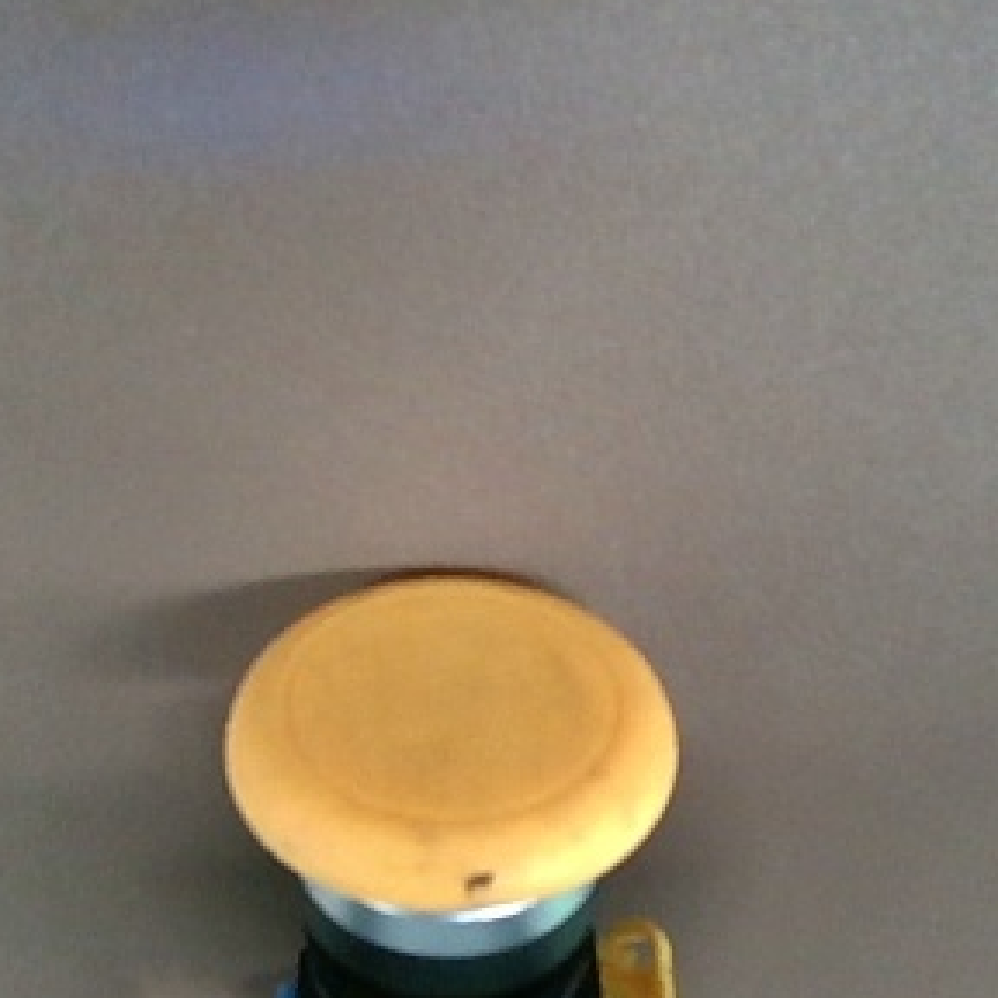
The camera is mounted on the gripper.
Q: Tell me if the round orange-yellow cap seen at (x=452, y=743) is wider than 0.022 m. (yes/no)
A: Yes
Q: What depth does the camera see the round orange-yellow cap seen at (x=452, y=743) at (m)? Digits only.
A: 0.107
